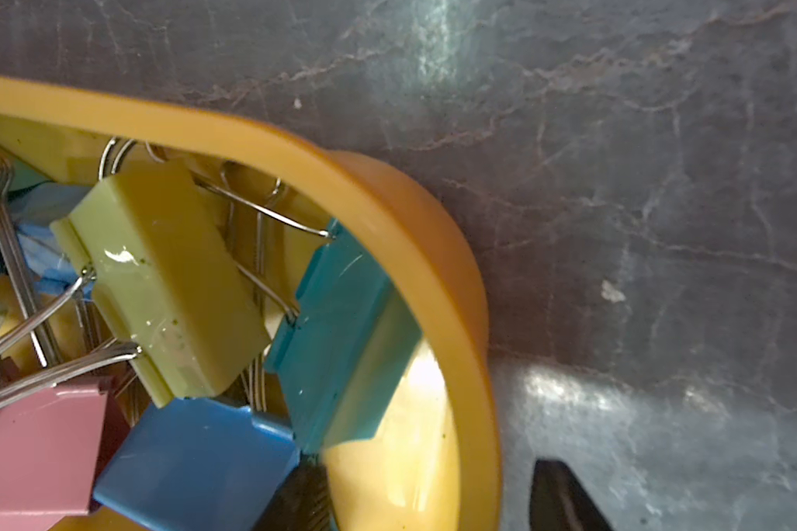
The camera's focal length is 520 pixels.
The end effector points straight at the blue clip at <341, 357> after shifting 2 cm left and 1 cm up.
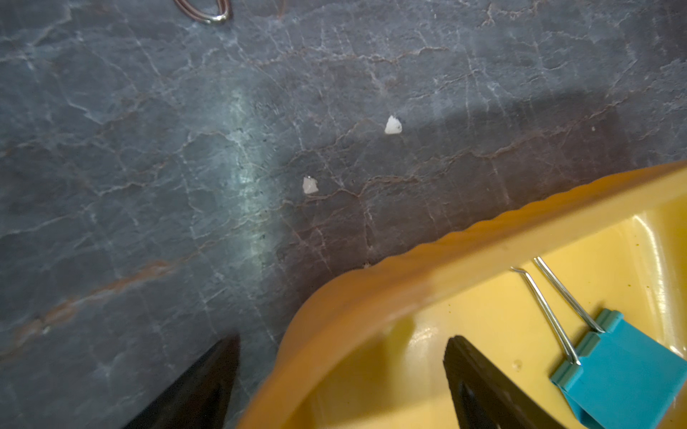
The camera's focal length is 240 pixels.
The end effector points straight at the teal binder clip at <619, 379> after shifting 14 cm right and 4 cm down.
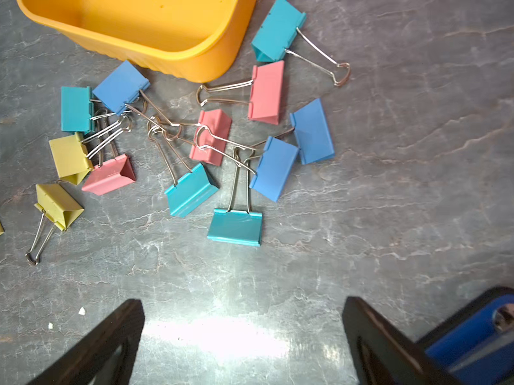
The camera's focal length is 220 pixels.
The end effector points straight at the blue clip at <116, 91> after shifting 14 cm left and 7 cm up.
